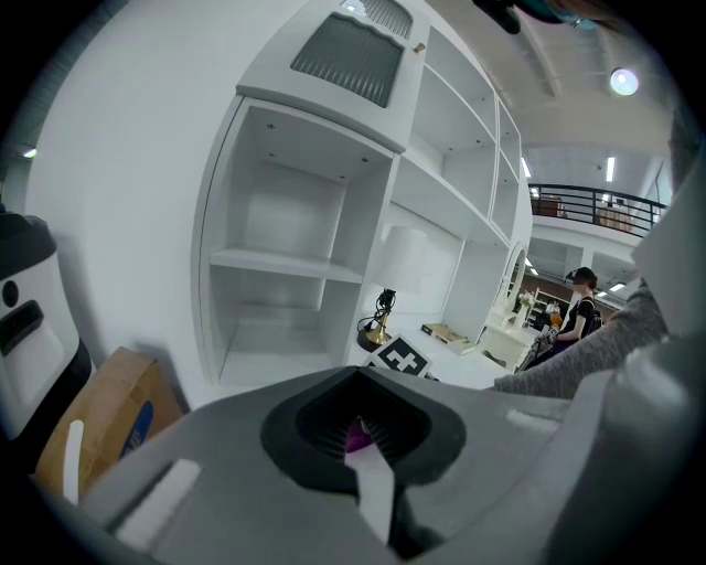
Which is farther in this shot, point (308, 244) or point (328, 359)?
point (308, 244)

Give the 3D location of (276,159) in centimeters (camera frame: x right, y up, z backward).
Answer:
(-19.4, 31.0, -33.4)

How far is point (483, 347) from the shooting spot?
1.181 meters

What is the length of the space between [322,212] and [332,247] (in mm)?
111

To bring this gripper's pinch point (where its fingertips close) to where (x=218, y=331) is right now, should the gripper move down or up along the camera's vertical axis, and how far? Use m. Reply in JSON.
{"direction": "down", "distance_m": 0.037}

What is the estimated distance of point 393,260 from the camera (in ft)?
1.418

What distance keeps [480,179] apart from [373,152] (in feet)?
1.548

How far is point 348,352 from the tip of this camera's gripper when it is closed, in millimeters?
258

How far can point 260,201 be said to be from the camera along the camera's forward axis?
0.389 m

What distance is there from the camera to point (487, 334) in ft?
3.861

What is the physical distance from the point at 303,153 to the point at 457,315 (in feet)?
3.047

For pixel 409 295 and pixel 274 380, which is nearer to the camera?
pixel 274 380

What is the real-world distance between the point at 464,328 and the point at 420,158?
80.6cm

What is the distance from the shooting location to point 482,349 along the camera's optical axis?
3.891 ft

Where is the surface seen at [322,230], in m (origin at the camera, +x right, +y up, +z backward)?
(-0.095, 0.163, -0.483)

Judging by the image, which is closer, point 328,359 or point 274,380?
point 274,380

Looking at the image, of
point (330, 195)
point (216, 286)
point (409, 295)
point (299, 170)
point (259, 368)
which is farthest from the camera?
point (409, 295)

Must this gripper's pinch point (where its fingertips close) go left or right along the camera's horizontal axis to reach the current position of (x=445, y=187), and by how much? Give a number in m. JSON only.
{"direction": "right", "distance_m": 0.204}

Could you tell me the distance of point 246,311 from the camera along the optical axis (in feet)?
1.447

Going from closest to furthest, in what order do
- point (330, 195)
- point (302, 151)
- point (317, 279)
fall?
1. point (302, 151)
2. point (330, 195)
3. point (317, 279)

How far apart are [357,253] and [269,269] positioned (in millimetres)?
176

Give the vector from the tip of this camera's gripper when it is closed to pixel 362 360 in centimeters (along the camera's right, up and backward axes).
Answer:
(1.4, -16.2, -33.5)

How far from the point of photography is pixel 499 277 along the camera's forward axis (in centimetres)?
61.3

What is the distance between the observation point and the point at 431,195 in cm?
39.9

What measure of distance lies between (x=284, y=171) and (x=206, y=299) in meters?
0.381

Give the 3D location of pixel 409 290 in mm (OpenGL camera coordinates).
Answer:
(149, -18, -436)

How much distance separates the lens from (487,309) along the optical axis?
652 mm
